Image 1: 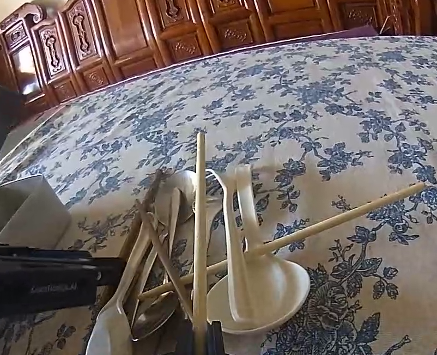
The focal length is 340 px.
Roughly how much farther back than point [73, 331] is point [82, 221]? approximately 11.4 cm
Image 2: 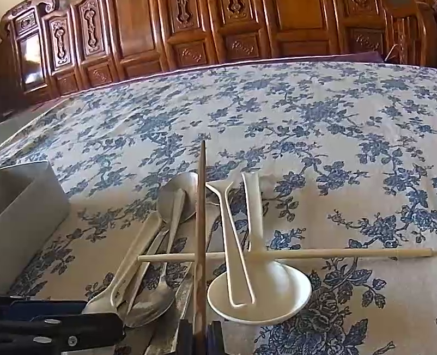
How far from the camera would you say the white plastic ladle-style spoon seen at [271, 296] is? approximately 16.8 cm
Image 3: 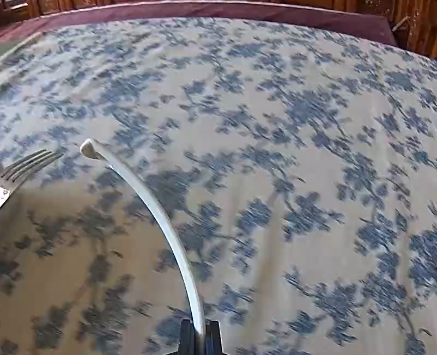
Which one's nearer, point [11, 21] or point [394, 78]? point [394, 78]
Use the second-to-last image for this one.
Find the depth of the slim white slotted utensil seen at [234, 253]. approximately 20.1 cm
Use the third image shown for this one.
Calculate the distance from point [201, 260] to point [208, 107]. approximately 19.5 cm
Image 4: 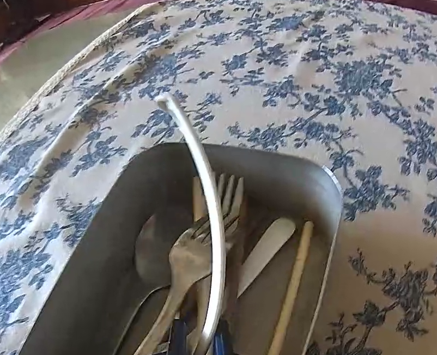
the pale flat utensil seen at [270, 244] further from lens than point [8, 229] nope
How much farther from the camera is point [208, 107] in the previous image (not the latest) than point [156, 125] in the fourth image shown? 5.7 cm
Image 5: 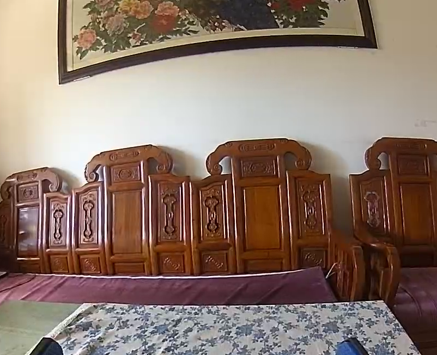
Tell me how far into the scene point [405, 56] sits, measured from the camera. approximately 156.7 cm
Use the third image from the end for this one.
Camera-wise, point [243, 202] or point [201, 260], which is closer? point [201, 260]
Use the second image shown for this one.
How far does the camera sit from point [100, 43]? approximately 148.4 cm
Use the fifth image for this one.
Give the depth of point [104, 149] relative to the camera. approximately 185.6 cm
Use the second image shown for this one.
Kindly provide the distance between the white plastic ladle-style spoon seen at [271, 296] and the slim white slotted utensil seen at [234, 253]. approximately 4.1 cm
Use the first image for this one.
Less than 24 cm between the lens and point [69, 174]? nope
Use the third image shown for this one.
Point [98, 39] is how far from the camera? approximately 58.1 cm
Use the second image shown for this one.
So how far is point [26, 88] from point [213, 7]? approximately 118.9 cm
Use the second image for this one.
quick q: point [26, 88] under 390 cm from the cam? yep
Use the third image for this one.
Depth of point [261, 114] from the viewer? approximately 35.6 cm
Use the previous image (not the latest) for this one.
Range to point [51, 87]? approximately 44.7 cm
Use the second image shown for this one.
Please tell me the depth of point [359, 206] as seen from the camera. approximately 24.2 cm
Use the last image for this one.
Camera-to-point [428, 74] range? approximately 154.7 cm
